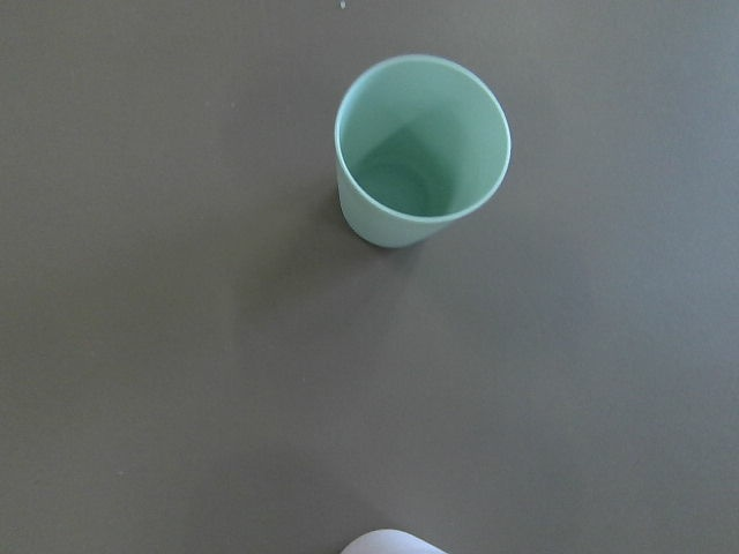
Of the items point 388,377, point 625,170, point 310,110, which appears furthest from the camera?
point 625,170

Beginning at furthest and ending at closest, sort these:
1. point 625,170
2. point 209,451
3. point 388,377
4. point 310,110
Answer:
1. point 625,170
2. point 310,110
3. point 388,377
4. point 209,451

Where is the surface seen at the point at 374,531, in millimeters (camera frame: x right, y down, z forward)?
(2, 125, 266)

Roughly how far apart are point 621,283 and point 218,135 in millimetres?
246

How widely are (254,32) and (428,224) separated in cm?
17.9

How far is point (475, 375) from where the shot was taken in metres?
0.290

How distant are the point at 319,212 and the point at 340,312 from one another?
0.185 feet

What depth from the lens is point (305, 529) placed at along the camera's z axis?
10.31 inches

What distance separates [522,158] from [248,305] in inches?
7.15

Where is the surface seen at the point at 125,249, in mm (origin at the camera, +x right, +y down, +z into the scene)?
(-126, -16, 277)

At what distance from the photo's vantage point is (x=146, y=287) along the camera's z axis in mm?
274

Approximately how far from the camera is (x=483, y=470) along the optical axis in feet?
0.920

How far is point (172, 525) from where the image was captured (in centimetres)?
25.4

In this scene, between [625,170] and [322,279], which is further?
[625,170]

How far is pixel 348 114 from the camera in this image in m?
0.241

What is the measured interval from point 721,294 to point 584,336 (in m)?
0.095

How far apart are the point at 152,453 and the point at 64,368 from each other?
6.0cm

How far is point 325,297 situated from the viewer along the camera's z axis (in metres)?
0.287

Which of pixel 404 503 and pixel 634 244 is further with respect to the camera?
pixel 634 244

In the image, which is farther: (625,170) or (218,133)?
(625,170)

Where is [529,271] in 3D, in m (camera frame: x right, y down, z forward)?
(0.091, -0.005, 0.307)

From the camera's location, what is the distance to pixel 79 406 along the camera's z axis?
258mm

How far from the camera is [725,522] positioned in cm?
29.4
